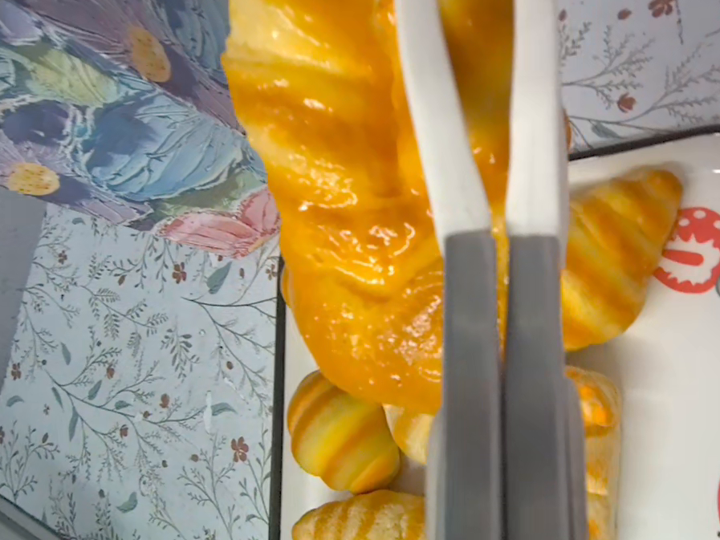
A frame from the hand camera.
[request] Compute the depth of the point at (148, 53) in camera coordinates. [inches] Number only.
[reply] 13.3
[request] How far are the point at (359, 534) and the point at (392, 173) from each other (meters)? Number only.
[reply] 0.248
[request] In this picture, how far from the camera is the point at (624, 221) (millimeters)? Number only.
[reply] 259
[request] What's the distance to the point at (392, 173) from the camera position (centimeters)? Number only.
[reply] 13.0
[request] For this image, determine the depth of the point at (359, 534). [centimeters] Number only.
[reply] 31.6
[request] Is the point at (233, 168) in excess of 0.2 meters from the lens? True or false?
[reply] True.
